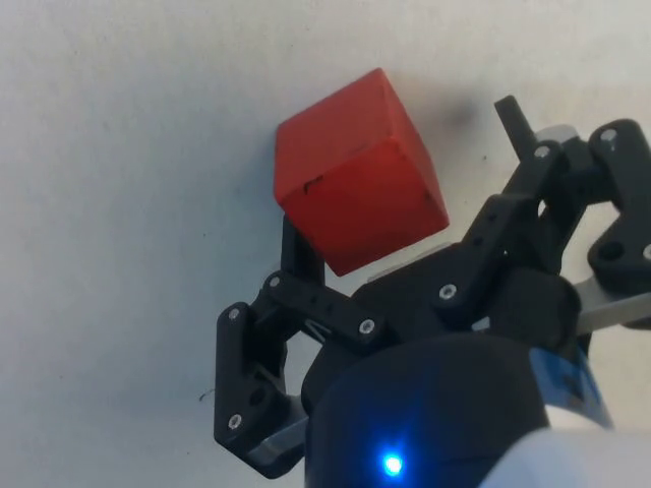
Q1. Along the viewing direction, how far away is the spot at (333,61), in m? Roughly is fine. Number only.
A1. 0.24

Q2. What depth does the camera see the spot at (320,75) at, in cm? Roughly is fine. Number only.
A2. 24

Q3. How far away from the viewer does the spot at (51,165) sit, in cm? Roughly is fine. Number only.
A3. 27

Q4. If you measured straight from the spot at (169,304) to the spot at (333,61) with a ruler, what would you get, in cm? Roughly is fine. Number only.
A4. 16

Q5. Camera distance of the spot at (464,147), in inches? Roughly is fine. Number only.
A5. 11

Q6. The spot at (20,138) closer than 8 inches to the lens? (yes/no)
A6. No.

